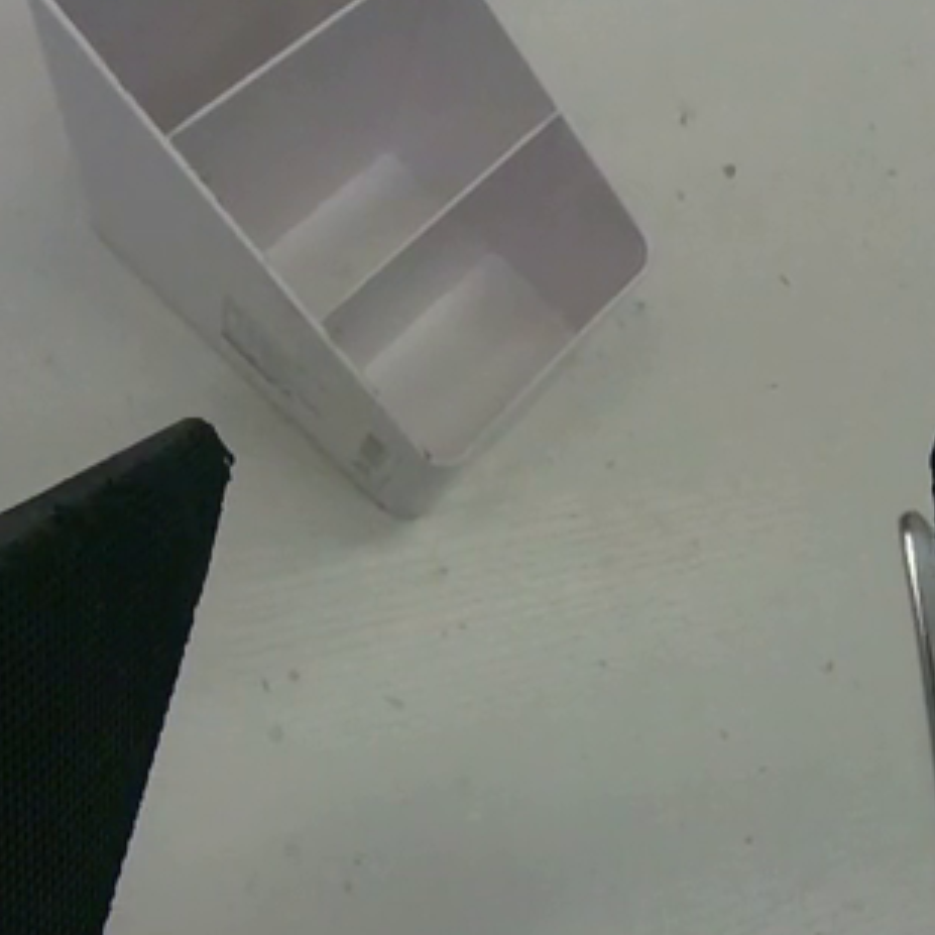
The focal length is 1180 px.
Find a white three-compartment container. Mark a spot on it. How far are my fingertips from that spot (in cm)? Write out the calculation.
Where the fingertips would meet: at (561, 501), depth ~ 14.8 cm
White three-compartment container: at (337, 173), depth ~ 37.8 cm
Forward = object depth - fingertip depth = 37.8 - 14.8 = 23.0 cm
Right of the fingertips ~ -8.5 cm
Down from the fingertips ~ -6.7 cm
Distance = sqrt(forward**2 + right**2 + down**2) = sqrt(23.0**2 + (-8.5)**2 + (-6.7)**2) = 25.4 cm
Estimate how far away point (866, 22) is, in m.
0.500
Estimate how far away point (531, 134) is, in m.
0.322
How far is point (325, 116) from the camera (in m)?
0.329
